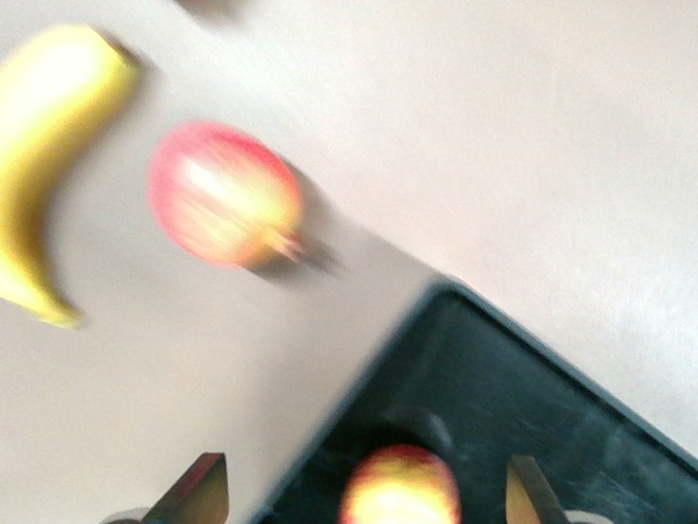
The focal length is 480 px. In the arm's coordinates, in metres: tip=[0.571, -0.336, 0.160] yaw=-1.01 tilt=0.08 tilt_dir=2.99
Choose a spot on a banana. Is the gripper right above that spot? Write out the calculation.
Banana: pixel (69, 79)
Going straight down, the gripper lands at: (394, 355)
Gap right in the image ~ -0.186 m
Gap up in the image ~ 0.176 m
Image right, in the arm's axes = (cos(yaw), sin(yaw)) = (cos(-1.01), sin(-1.01)) = (0.532, -0.847)
Image up, in the arm's axes = (-sin(yaw), cos(yaw)) = (0.847, 0.532)
Move = gap right * image right + gap up * image up = -0.186 * (0.532, -0.847) + 0.176 * (0.847, 0.532) = (0.050, 0.251) m
New position = tip + move = (0.571, -0.336) + (0.050, 0.251) = (0.621, -0.085) m
Length of the move = sqrt(0.050**2 + 0.251**2) = 0.256 m
Lined up (within 0.02 m)? 0.256 >= 0.02, so no
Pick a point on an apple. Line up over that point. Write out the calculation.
Apple: pixel (399, 511)
Going straight down, the gripper lands at: (394, 355)
Gap right in the image ~ 0.005 m
Gap up in the image ~ -0.075 m
Image right, in the arm's axes = (cos(yaw), sin(yaw)) = (cos(-1.01), sin(-1.01)) = (0.532, -0.847)
Image up, in the arm's axes = (-sin(yaw), cos(yaw)) = (0.847, 0.532)
Move = gap right * image right + gap up * image up = 0.005 * (0.532, -0.847) + (-0.075) * (0.847, 0.532) = (-0.061, -0.044) m
New position = tip + move = (0.571, -0.336) + (-0.061, -0.044) = (0.510, -0.380) m
Length of the move = sqrt((-0.061)**2 + (-0.044)**2) = 0.075 m
Already lined up (within 0.02 m)? 0.075 >= 0.02, so no
